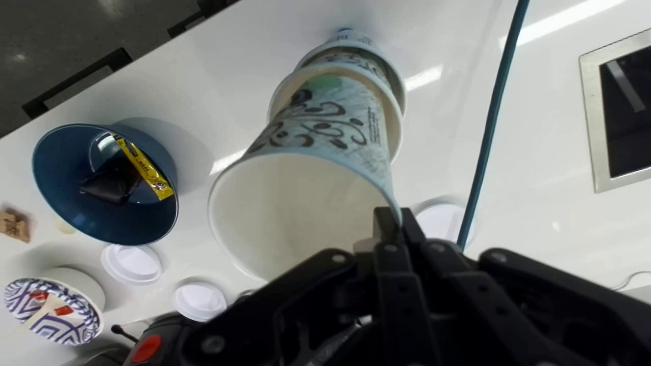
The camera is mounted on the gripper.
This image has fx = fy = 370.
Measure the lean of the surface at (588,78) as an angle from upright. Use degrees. 90 degrees.
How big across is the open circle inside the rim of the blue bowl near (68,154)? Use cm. 16.0 cm.
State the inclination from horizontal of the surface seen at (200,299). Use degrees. 3 degrees.
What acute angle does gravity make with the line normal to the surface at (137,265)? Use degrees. 3 degrees.
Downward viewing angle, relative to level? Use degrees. 59 degrees.
